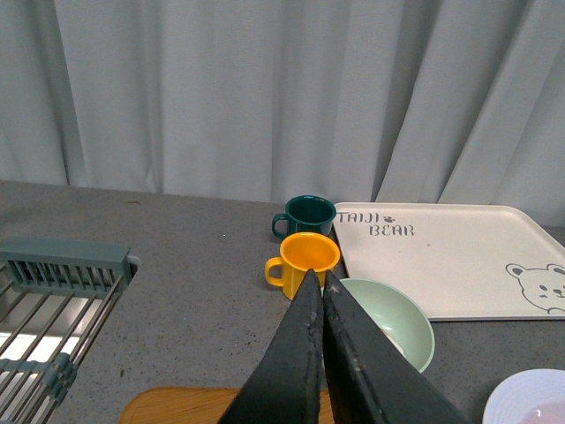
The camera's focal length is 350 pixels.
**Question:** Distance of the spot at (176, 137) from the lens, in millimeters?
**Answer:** Maybe 608 mm.

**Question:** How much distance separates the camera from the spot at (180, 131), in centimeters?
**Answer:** 60.1 cm or so.

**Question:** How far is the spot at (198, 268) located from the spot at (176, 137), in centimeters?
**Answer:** I get 24.1 cm.

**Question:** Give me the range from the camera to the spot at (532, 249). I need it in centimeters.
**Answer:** The spot at (532, 249) sits about 59.5 cm away.

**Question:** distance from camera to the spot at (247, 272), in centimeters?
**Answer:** Maybe 50.8 cm.

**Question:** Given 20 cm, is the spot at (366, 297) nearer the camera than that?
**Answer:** no

